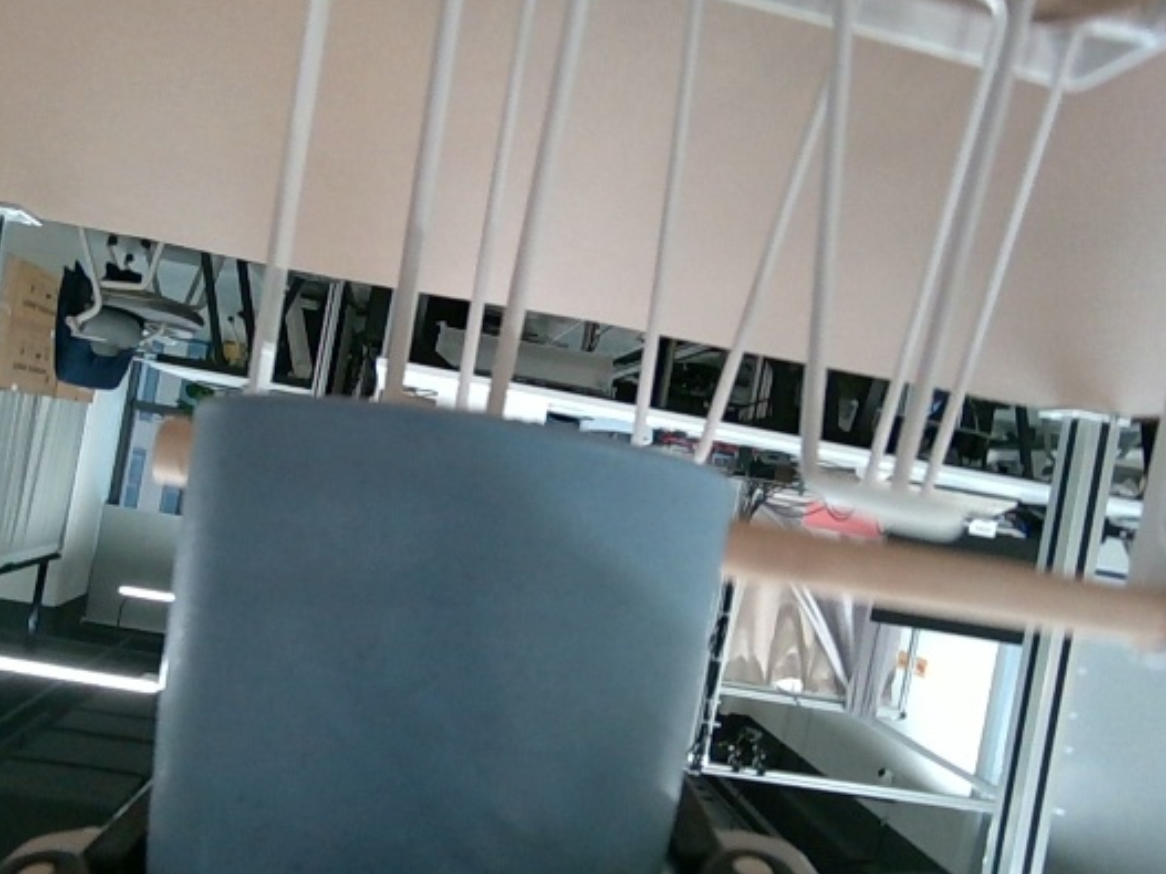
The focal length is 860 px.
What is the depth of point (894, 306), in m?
0.614
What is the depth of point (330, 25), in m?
0.341
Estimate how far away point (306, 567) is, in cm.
10.2
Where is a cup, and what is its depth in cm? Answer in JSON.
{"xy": [430, 687], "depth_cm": 10.0}
